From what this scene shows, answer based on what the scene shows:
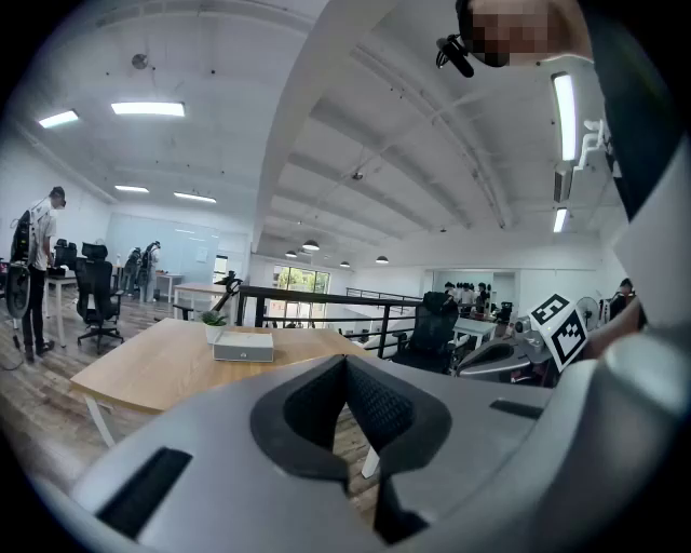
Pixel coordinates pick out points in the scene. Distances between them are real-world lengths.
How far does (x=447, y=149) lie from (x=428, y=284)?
4976 millimetres

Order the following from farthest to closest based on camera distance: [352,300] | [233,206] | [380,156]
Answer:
[233,206] → [380,156] → [352,300]

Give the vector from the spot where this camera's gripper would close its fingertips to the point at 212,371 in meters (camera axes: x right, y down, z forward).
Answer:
(-0.486, 0.291, 0.339)

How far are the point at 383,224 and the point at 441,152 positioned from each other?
3.91 metres

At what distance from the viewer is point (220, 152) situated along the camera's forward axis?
2729mm

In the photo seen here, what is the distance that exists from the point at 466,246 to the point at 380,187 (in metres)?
3.92

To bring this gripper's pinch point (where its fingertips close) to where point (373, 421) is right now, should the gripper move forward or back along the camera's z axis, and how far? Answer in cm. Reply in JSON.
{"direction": "back", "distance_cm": 3.8}

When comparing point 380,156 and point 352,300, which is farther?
point 380,156

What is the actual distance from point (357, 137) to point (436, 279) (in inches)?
228.79

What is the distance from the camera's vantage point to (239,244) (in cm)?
514.3

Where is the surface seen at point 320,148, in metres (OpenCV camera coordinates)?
(-0.500, -2.702, 2.915)

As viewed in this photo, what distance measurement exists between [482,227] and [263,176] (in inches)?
263.93

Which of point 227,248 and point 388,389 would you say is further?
point 227,248

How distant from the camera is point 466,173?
2635mm

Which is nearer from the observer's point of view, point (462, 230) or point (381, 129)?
point (381, 129)

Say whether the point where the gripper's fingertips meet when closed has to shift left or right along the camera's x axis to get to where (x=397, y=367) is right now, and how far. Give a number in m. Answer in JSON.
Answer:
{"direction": "right", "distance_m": 0.025}

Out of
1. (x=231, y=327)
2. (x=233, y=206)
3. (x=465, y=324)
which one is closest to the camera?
(x=231, y=327)

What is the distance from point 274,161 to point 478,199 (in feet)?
15.69

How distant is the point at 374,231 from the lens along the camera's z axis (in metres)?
6.69

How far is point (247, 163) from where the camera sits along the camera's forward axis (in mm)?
3245

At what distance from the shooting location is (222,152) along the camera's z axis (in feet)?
9.01

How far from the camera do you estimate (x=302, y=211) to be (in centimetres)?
558.4

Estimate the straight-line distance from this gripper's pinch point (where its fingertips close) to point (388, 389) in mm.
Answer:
42

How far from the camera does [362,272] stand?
7.06m

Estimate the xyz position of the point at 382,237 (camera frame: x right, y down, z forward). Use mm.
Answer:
(1728, -1750, 7046)

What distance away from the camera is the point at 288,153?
47.34 inches

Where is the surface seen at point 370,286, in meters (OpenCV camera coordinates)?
(1.154, 0.447, 6.912)
